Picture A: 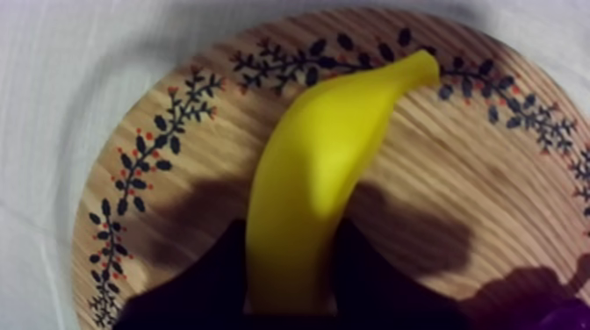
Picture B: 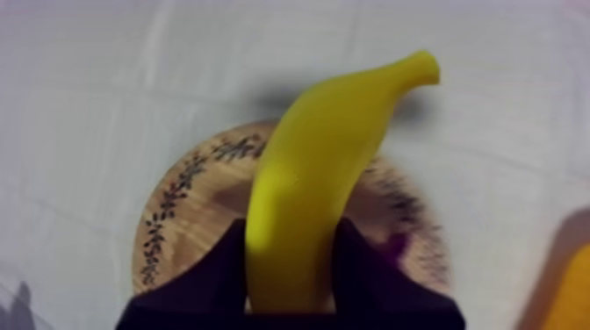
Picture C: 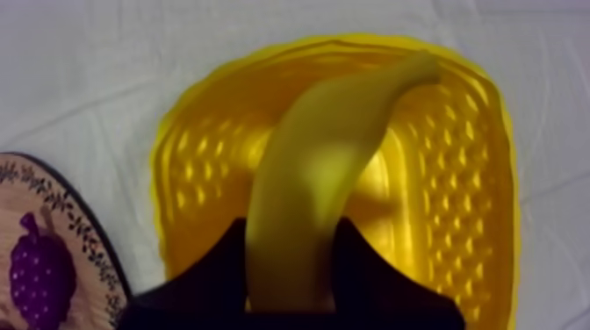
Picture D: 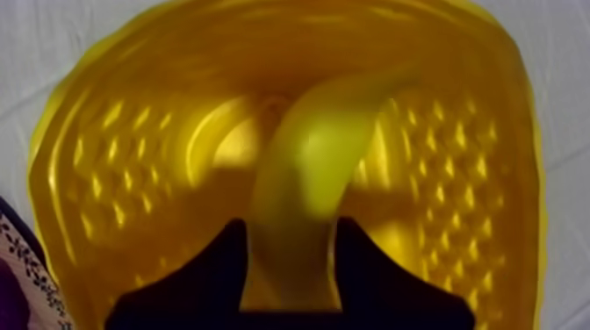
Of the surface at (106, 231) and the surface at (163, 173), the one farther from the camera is the surface at (163, 173).
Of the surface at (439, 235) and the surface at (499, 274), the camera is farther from the surface at (439, 235).
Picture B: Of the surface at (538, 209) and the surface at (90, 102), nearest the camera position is the surface at (538, 209).
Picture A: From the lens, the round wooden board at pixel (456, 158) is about 0.128 meters away.
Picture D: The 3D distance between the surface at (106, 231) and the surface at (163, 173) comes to 0.059 meters.
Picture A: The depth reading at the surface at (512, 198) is 0.127 meters.
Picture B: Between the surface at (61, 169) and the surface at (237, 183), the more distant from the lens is the surface at (61, 169).
